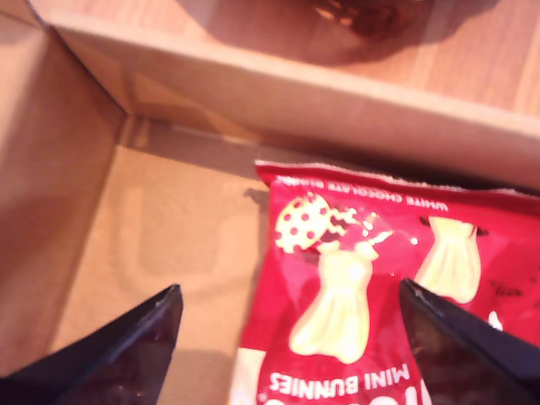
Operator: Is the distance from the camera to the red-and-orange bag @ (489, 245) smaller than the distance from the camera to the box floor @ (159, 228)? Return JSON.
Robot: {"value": true}
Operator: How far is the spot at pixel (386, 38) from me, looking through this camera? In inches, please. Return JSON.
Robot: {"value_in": 7.5}
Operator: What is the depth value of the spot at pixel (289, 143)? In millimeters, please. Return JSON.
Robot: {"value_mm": 171}
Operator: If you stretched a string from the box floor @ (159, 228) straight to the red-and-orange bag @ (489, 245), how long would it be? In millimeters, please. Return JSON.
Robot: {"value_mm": 128}
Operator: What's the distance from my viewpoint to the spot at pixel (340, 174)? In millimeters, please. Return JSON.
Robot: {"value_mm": 148}
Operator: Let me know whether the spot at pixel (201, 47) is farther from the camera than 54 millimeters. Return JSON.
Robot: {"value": true}
